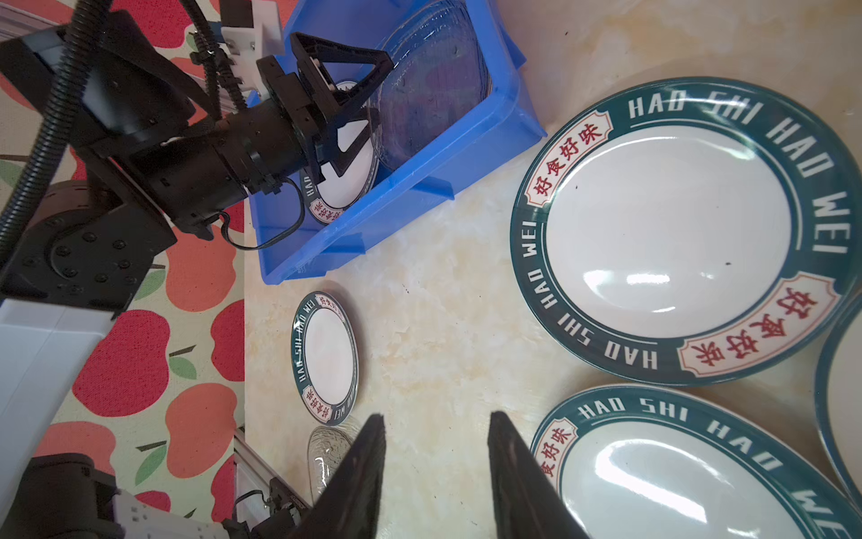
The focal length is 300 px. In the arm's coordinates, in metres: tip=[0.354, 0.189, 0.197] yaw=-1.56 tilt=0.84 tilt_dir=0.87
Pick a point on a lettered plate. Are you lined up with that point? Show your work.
Lettered plate: pixel (687, 238)
Spot straight below the gripper: (578, 338)
Offset right in the image: about 0.064 m
Offset up in the image: about 0.066 m
Image right, in the arm's axes = (cos(yaw), sin(yaw)) = (cos(-1.56), sin(-1.56)) = (0.011, -1.000)
Image up, in the arm's axes = (-sin(yaw), cos(yaw)) = (1.000, 0.011)
Move = offset right * image right + offset up * image up = 0.064 * (0.011, -1.000) + 0.066 * (1.000, 0.011) = (0.067, -0.063) m
Goal = tip + move = (0.354, 0.189) + (0.067, -0.063) = (0.421, 0.126) m
Distance to move = sqrt(0.067^2 + (-0.063)^2) = 0.092 m
Lined up (within 0.02 m)? 0.092 >= 0.02, so no
